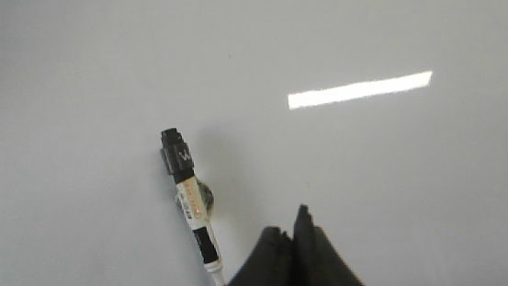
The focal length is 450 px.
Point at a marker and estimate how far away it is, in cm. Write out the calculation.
Location: (176, 155)
Opposite edges: (183, 213), (205, 205)
Apparent size = √((205 - 183)² + (213 - 205)²) = 23 px
Actual size ≈ 1.8 cm
Depth = focal length · actual size / apparent size = 450 · 1.8 / 23 = 35.2 cm
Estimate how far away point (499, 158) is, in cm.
39.4
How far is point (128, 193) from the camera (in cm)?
37.9
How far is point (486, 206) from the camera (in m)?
0.395
